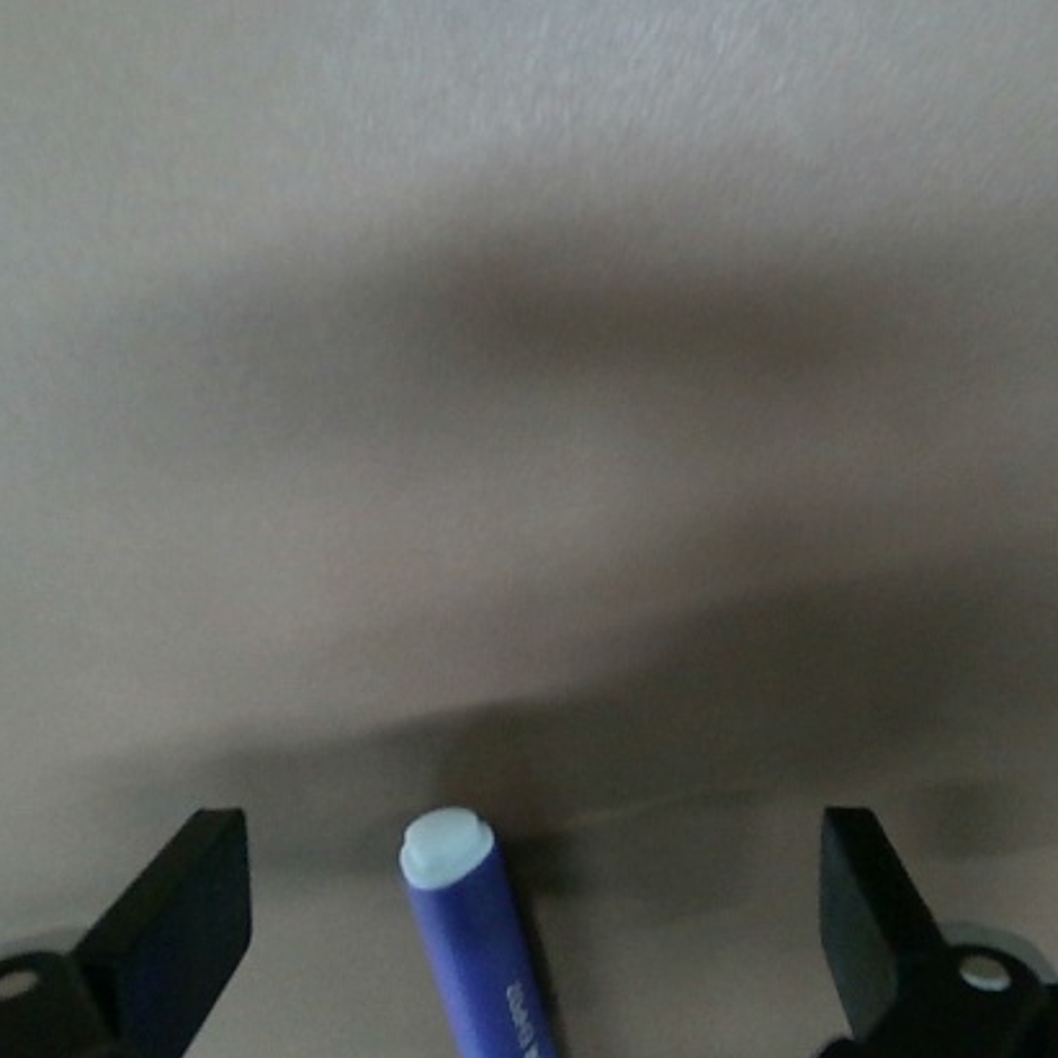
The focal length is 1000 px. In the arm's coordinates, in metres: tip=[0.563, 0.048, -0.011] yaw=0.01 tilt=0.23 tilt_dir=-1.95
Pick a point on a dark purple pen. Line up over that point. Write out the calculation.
Dark purple pen: pixel (477, 938)
Where the gripper would land: (534, 833)
Error right in the picture ≈ -0.008 m
Error up in the picture ≈ -0.009 m
Picture right, in the arm's axes = (cos(yaw), sin(yaw)) = (cos(0.01), sin(0.01)) = (1.000, 0.010)
Picture up, in the arm's axes = (-sin(yaw), cos(yaw)) = (-0.010, 1.000)
Move = error right * picture right + error up * picture up = -0.008 * (1.000, 0.010) + (-0.009) * (-0.010, 1.000) = (-0.008, -0.009) m
New position = tip + move = (0.563, 0.048) + (-0.008, -0.009) = (0.555, 0.039) m
Length of the move = sqrt((-0.008)^2 + (-0.009)^2) = 0.012 m
Lined up before moving (within 0.02 m)? 0.012 < 0.02, so yes
